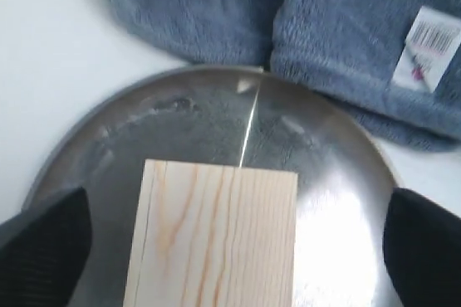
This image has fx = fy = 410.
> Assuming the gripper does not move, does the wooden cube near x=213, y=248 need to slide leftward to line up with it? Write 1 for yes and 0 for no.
0
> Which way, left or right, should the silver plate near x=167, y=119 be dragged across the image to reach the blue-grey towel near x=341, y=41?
right
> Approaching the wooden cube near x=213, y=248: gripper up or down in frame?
down
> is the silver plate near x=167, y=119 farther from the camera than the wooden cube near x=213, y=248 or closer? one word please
farther
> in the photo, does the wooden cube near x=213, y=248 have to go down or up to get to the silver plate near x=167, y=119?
up
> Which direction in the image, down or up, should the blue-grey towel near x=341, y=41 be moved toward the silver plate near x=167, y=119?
down
